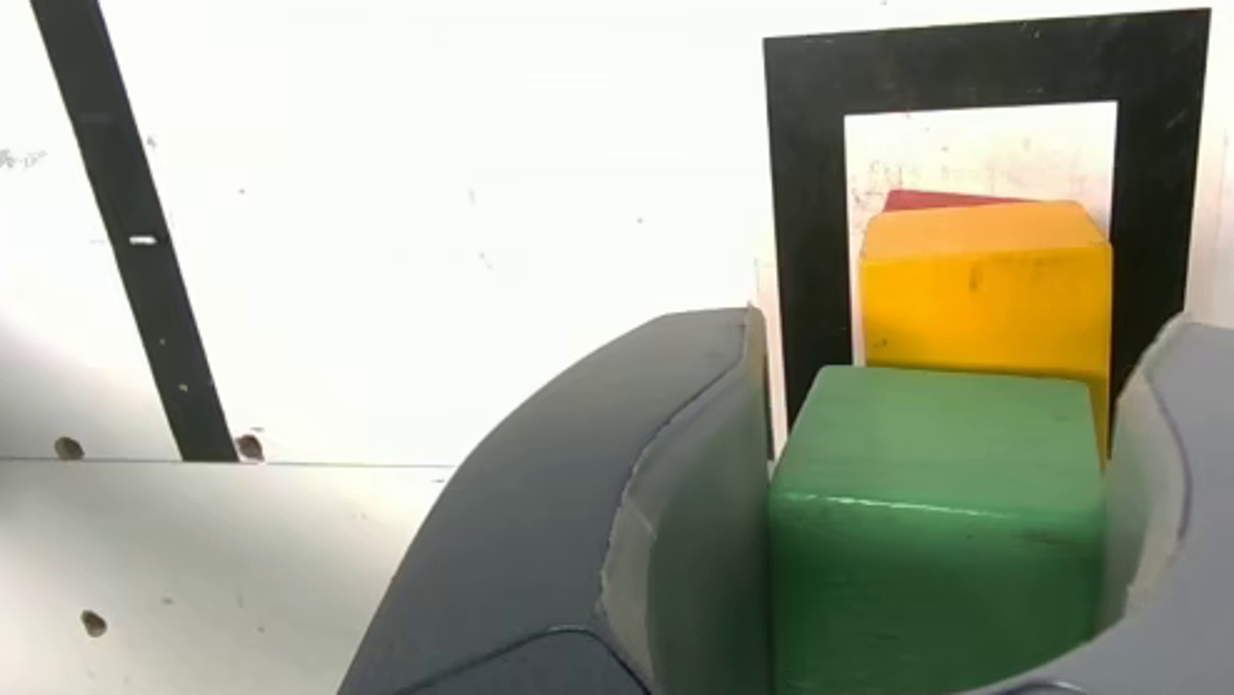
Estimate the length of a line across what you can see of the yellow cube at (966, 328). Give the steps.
True span ~ 4.0 cm
Endpoints: (863, 328), (1110, 328)
Span in pixels = 1110 - 863 = 247 px
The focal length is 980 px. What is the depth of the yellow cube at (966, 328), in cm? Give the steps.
Depth = focal length * true span / span in pixels = 980 * 4.0 / 247 = 15.9 cm
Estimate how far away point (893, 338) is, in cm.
16.4
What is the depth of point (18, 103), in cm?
26.2
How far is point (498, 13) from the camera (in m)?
0.23
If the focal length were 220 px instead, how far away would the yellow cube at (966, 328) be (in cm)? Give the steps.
Depth = focal length * true span / span in pixels = 220 * 4.0 / 247 = 3.6 cm
